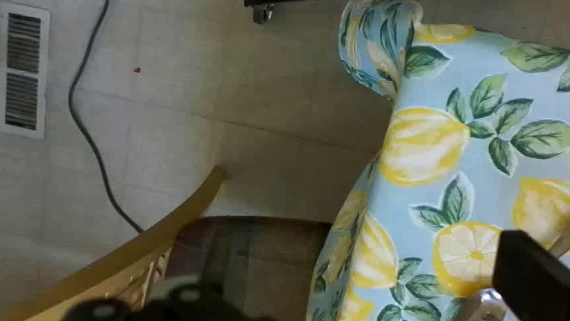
Q: what is distance of the spot at pixel (101,213) to the camera
Tell me briefly.
A: The camera is 4.6 ft from the spot at pixel (101,213).
Q: How much farther away does the spot at pixel (2,221) sit than the spot at pixel (498,182)? Tell me briefly.
A: The spot at pixel (2,221) is 3.3 ft farther back.
Q: what's the real distance the spot at pixel (498,182) to the spot at pixel (310,92)
Tell me briefly.
A: It comes to 2.7 ft.
